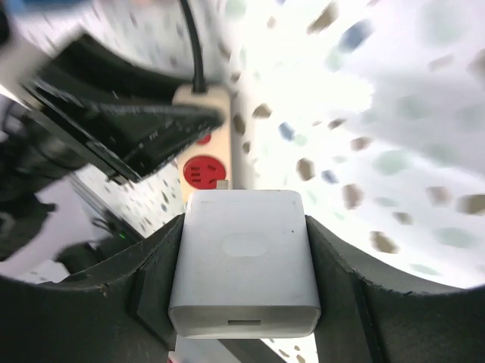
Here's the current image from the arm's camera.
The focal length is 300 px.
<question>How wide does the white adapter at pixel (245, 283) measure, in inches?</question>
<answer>2.0 inches</answer>
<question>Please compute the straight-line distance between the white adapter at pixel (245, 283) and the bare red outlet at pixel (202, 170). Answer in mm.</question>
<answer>163 millimeters</answer>
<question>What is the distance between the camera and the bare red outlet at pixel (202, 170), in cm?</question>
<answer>25.8 centimeters</answer>
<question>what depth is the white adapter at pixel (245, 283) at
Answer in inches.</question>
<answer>4.2 inches</answer>
